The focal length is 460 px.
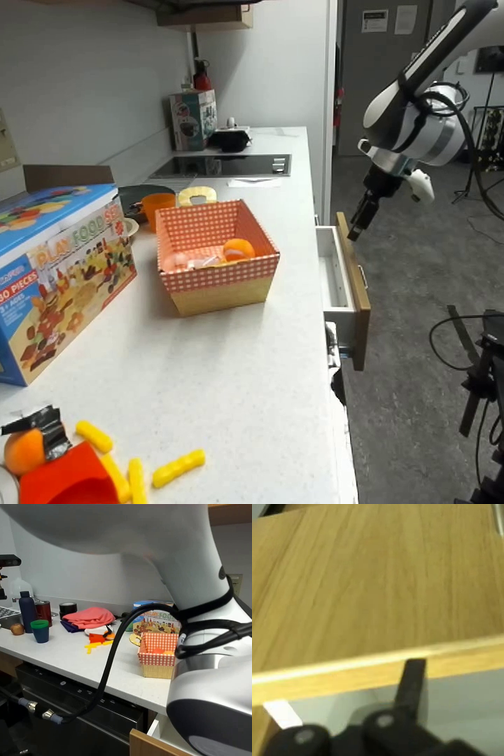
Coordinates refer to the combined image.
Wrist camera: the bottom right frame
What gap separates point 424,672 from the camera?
144mm

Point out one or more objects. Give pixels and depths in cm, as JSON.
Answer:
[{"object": "drawer", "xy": [459, 577], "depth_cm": 21.1}]

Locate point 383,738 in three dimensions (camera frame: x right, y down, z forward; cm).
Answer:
(0.1, 2.5, 11.1)

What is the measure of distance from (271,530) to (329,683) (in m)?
0.14

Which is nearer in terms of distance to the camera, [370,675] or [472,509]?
[370,675]

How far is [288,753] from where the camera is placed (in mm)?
108

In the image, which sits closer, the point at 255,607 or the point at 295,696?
the point at 295,696

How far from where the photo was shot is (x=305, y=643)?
21.2 cm

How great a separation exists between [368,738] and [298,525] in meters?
0.21

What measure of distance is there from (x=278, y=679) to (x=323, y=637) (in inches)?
1.00

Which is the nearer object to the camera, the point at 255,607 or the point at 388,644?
the point at 388,644

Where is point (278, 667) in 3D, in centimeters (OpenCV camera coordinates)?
(-4.1, 1.6, 20.6)

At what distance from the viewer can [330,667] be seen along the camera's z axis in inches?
7.78

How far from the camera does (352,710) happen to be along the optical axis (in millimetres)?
299

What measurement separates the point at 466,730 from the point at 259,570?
15.6 cm

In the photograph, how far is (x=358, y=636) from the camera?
0.669 ft

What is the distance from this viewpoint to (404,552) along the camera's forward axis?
24.0 cm

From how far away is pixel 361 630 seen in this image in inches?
8.11
